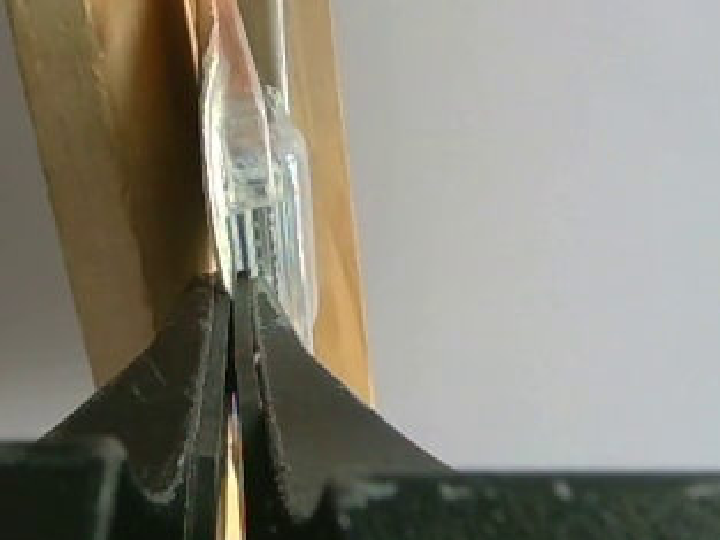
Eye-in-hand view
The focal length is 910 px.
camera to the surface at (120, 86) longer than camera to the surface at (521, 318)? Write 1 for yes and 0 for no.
0

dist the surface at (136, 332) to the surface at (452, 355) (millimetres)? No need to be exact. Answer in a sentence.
A straight line from the surface at (136, 332) to the surface at (452, 355) would be 326 millimeters long.

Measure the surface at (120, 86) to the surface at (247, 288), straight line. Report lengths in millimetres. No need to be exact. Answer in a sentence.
The vector from the surface at (120, 86) to the surface at (247, 288) has a length of 47 millimeters.

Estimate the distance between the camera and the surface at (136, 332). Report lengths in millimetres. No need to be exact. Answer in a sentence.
The camera sees the surface at (136, 332) at a depth of 165 millimeters.

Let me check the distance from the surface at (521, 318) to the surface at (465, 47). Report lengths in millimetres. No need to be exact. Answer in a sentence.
The actual distance between the surface at (521, 318) and the surface at (465, 47) is close to 141 millimeters.

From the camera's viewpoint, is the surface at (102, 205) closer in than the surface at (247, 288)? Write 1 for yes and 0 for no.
0

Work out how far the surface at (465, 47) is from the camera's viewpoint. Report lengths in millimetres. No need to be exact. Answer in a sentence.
The camera sees the surface at (465, 47) at a depth of 416 millimeters.

